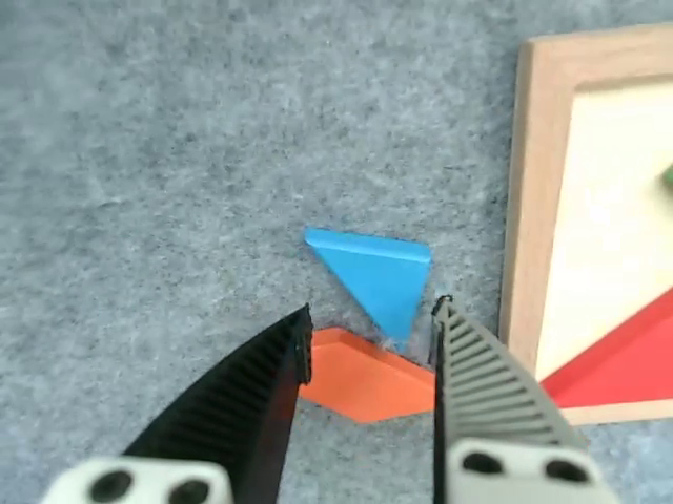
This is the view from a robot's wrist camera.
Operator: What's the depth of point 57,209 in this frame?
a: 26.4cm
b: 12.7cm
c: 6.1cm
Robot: b
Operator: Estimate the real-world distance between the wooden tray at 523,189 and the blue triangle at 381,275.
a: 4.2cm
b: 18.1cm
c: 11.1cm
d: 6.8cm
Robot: a
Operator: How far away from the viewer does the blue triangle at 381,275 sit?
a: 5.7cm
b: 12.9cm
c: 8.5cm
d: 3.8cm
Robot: b
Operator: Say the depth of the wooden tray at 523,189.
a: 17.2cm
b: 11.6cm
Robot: b
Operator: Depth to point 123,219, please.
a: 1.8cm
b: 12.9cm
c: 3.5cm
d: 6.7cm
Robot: b
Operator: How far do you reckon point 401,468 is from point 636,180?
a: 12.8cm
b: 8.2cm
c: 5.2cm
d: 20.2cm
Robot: a
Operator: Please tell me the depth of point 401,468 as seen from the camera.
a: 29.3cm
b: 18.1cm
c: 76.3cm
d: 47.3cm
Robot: b
